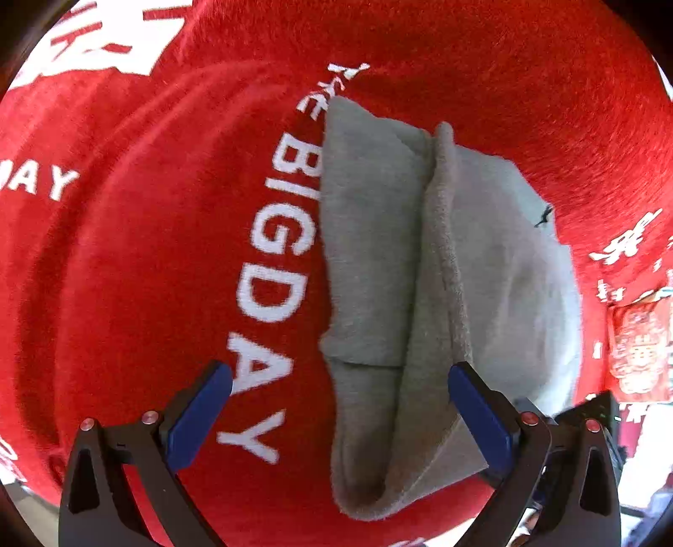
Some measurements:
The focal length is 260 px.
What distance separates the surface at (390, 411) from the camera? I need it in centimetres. I'd say 12.7 centimetres.
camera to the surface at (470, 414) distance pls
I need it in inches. 3.2 inches.
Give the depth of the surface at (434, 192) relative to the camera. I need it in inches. Around 5.5 inches.
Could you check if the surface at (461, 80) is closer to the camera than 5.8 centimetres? no
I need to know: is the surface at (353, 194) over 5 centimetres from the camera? yes
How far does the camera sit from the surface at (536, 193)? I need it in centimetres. Somewhere near 23.6 centimetres.
